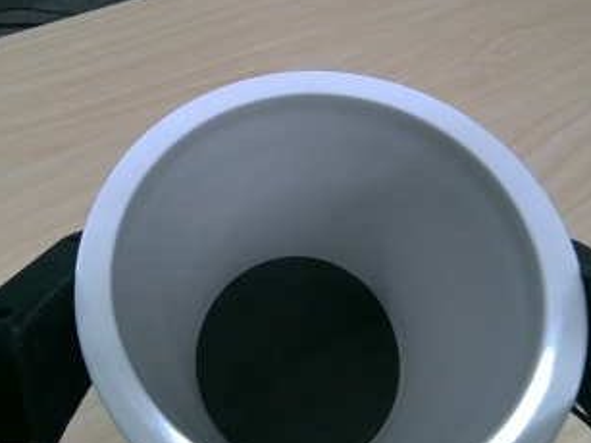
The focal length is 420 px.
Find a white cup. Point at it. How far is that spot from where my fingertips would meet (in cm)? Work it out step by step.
Where the fingertips would meet: pixel (313, 251), depth ≈ 11.4 cm
White cup: pixel (449, 257), depth ≈ 9.6 cm
Ahead = object depth - fingertip depth = 9.6 - 11.4 = -1.8 cm
Right of the fingertips ≈ 3.0 cm
Down from the fingertips ≈ 0.0 cm
Straight-line distance = √(ahead² + right² + down²) = √((-1.8)² + 3.0² + 0.0²) = 3.5 cm
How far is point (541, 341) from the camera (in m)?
0.07
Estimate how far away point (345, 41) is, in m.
0.27
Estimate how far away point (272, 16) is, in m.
0.28
